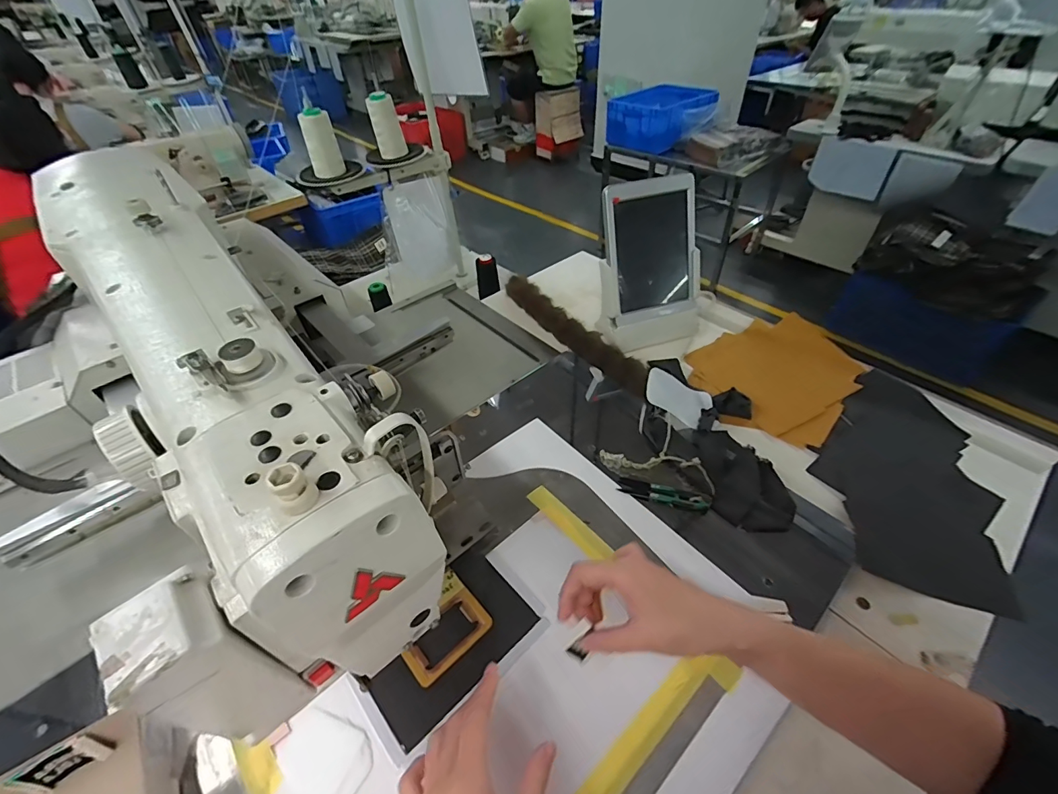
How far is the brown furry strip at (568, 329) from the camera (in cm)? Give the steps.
Edge pixels: (506, 284), (646, 386)
Physical size ≈ 29.2 cm
Apparent size = √((646 − 506)² + (386 − 284)²) = 173 px
Focal length ≈ 450 px
Distance = focal length × physical size ÷ apparent size = 450 × 29.2 ÷ 173 = 76.0 cm
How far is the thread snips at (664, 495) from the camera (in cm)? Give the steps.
Edge pixels: (615, 482), (711, 504)
Physical size ≈ 11.5 cm
Apparent size = √((711 − 615)² + (504 − 482)²) = 98 px
Distance = focal length × physical size ÷ apparent size = 450 × 11.5 ÷ 98 = 52.8 cm
